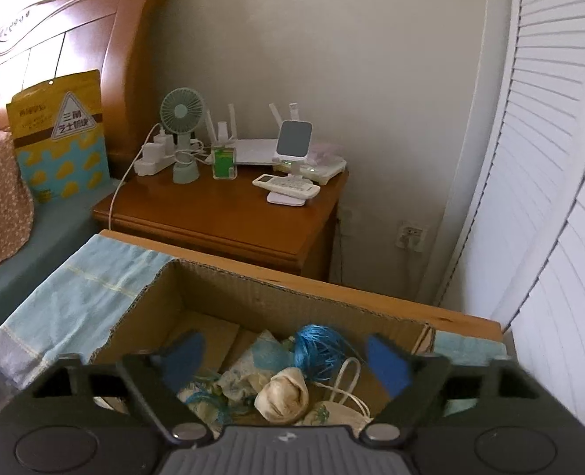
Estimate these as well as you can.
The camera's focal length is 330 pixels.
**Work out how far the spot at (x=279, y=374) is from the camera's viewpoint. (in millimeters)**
The camera is 220 mm from the spot at (x=279, y=374).

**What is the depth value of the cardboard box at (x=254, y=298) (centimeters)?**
27.2 cm.

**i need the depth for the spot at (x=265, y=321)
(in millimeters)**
About 281 mm from the camera.

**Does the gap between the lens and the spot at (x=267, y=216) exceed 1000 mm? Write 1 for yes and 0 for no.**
0

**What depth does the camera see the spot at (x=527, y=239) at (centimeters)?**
The camera is 39.3 cm from the spot at (x=527, y=239).

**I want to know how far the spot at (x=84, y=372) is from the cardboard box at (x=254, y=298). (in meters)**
approx 0.207 m

